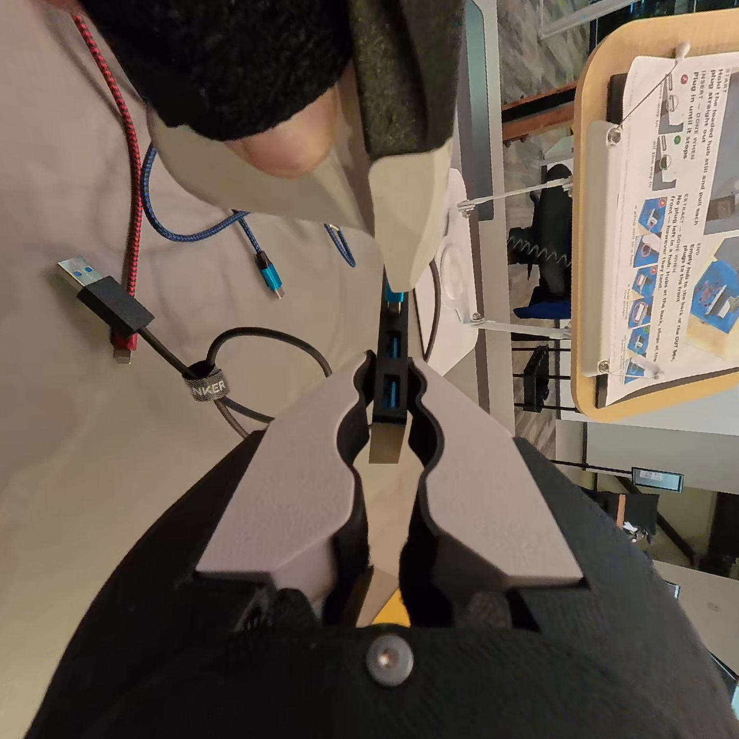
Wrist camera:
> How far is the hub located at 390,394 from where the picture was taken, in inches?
4.6 in
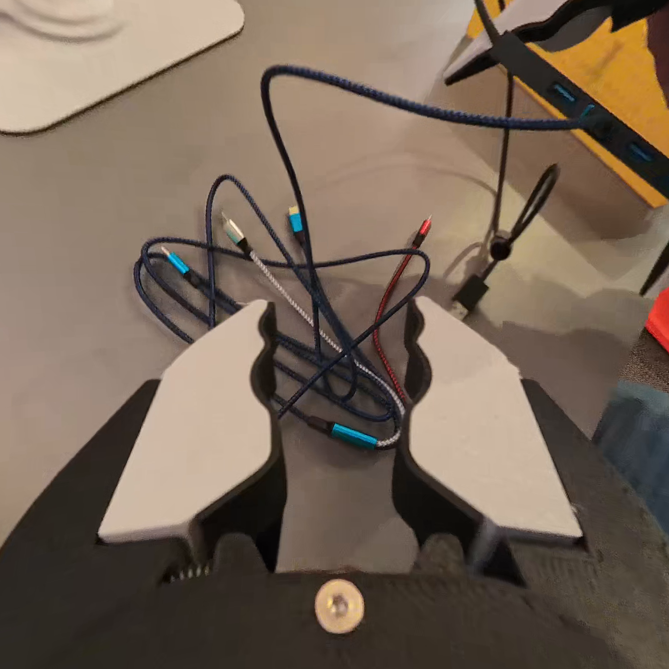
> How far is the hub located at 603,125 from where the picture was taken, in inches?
6.3 in
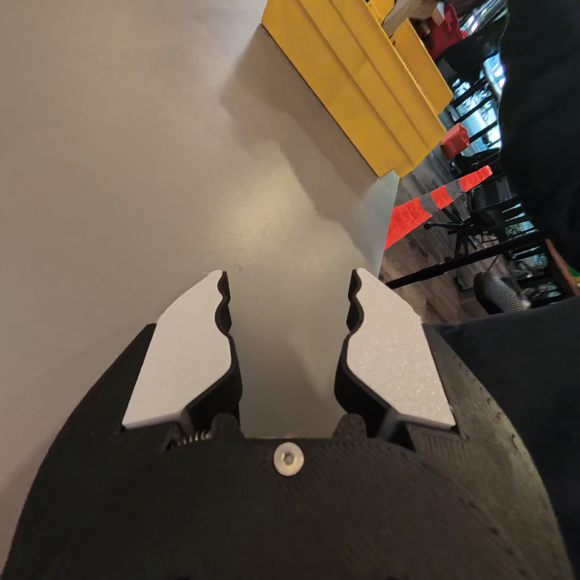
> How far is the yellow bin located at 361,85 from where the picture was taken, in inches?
12.5 in
